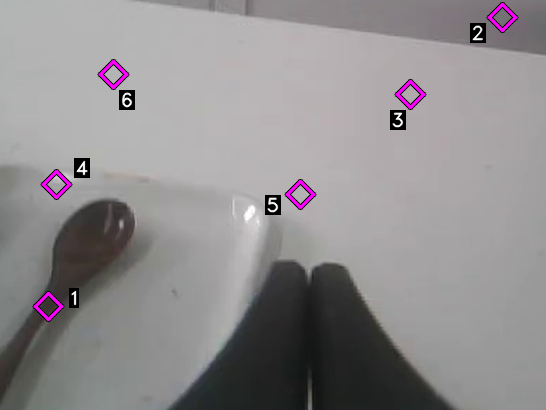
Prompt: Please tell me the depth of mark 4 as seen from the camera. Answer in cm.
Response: Its depth is about 45.5 cm.

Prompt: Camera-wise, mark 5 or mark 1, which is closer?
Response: Going with mark 1.

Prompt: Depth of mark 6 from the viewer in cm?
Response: I'd estimate 59.2 cm.

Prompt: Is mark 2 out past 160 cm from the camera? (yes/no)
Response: no

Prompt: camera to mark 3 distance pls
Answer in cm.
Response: Somewhere near 60.2 cm.

